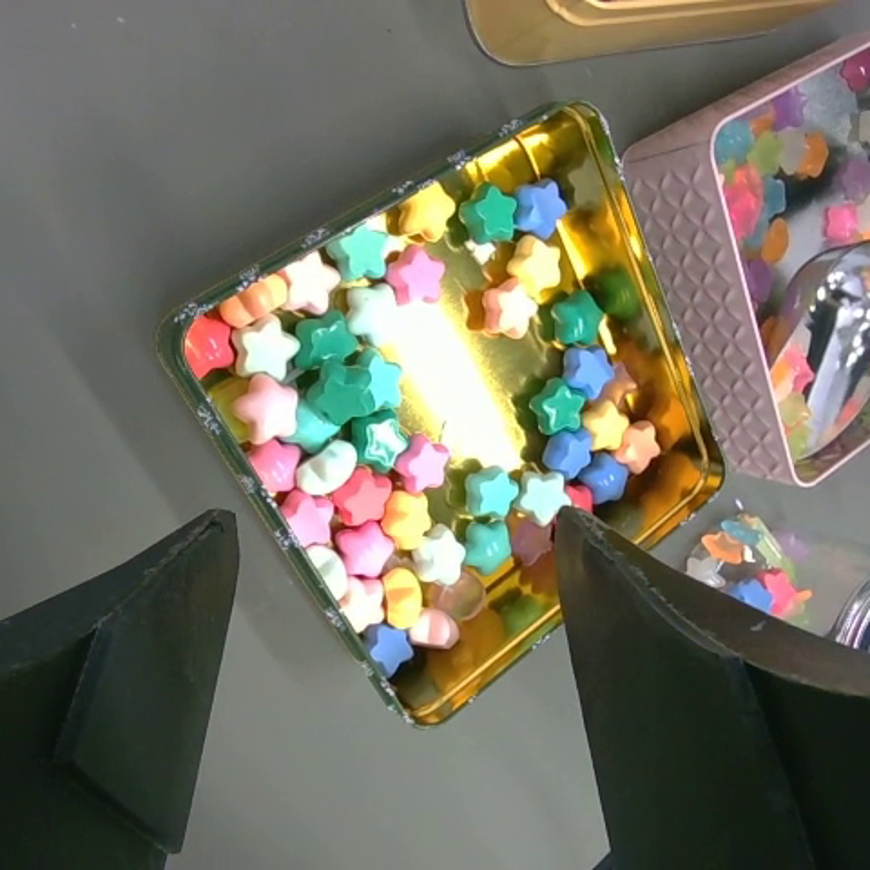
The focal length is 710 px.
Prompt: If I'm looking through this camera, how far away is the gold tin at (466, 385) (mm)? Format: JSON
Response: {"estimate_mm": 293}

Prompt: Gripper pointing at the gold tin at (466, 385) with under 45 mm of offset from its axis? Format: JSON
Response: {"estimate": false}

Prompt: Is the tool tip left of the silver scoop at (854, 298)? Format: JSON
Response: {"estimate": true}

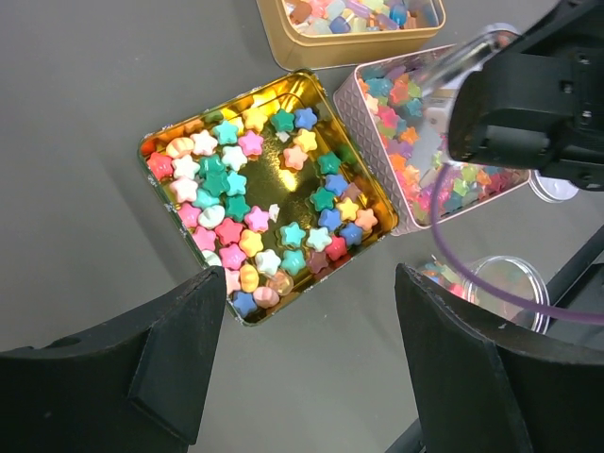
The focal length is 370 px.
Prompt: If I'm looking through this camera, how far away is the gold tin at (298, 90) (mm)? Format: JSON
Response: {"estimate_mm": 357}

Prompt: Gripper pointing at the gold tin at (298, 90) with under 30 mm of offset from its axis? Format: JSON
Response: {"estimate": false}

